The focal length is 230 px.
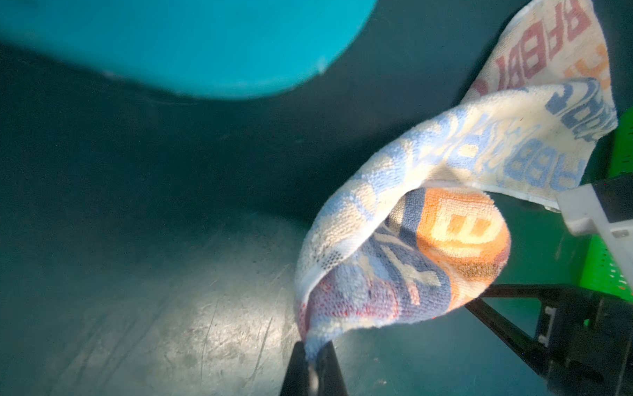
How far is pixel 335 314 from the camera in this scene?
0.091 metres

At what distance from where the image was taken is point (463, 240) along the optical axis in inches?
6.09

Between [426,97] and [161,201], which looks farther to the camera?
[426,97]

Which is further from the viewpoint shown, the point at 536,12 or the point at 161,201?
the point at 536,12

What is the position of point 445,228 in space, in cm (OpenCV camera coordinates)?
(8.2, 1.8, 15.1)

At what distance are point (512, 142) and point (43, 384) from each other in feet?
1.151

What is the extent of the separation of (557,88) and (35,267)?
34.6 cm

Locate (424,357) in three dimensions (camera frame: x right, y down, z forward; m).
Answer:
(0.105, 0.146, 0.230)

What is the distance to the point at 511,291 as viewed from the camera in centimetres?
20.1

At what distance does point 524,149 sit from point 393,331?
0.670 feet

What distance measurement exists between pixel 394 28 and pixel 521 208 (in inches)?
9.47

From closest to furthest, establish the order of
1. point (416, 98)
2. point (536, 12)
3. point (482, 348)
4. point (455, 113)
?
point (455, 113) → point (416, 98) → point (536, 12) → point (482, 348)

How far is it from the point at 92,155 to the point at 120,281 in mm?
59

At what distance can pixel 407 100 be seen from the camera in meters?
0.183

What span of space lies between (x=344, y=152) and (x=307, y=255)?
89mm

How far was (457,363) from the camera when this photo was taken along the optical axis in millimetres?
256

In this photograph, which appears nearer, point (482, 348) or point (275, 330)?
point (275, 330)

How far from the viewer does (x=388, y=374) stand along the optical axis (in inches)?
8.28

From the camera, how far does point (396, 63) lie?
0.572 ft

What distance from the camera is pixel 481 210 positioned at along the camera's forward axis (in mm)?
154

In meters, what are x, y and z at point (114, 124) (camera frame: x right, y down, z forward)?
(-0.095, -0.032, 0.108)

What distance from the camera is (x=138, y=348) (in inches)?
4.82

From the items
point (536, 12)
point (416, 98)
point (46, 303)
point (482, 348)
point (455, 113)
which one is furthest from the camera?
point (482, 348)
